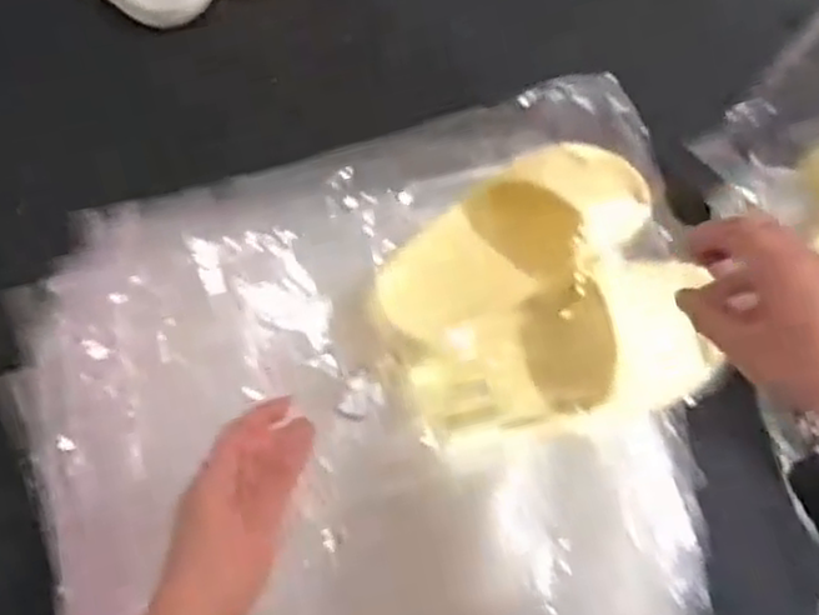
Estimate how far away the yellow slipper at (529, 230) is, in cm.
63.7
